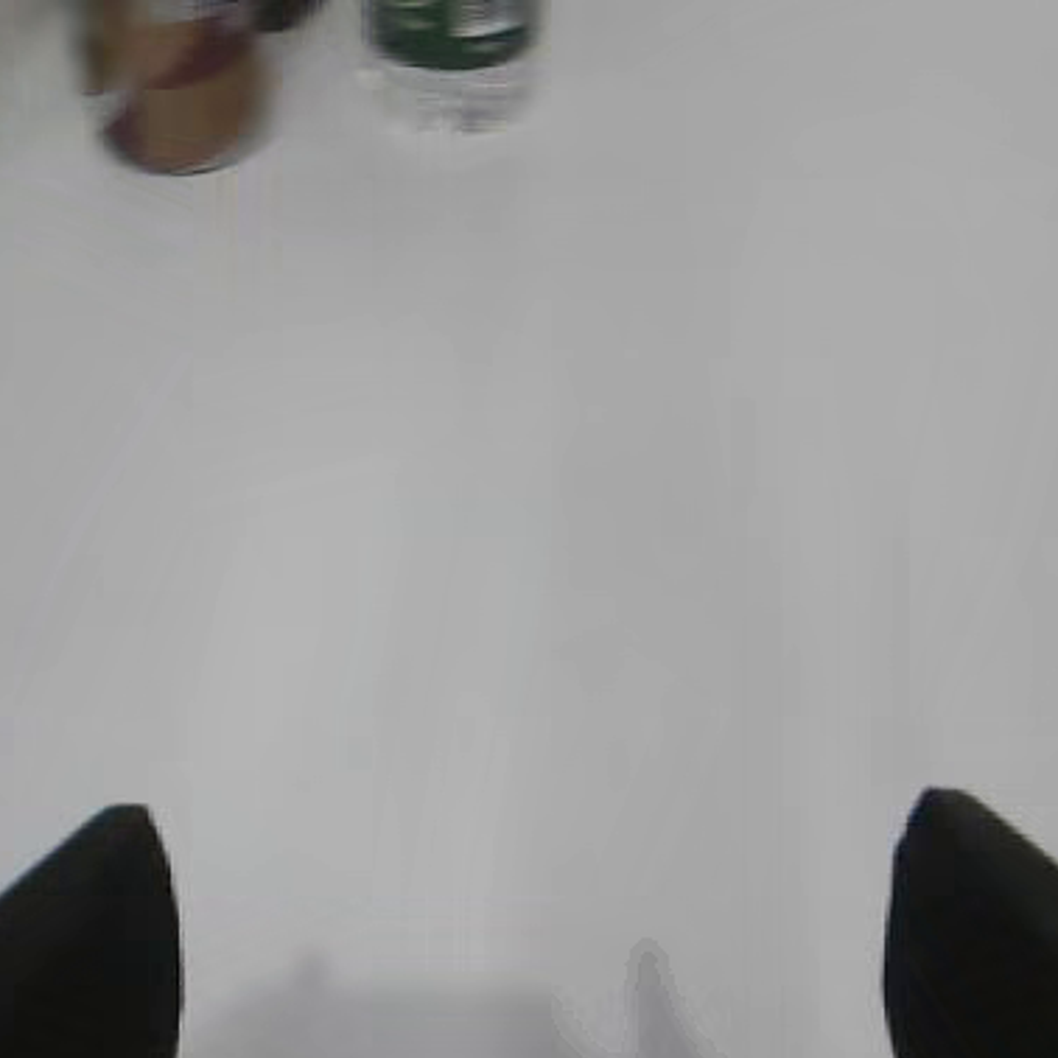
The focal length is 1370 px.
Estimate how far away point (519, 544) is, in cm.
32.3
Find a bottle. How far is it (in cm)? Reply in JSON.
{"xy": [449, 62], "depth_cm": 38.3}
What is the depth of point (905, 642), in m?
0.31
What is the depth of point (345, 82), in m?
0.42
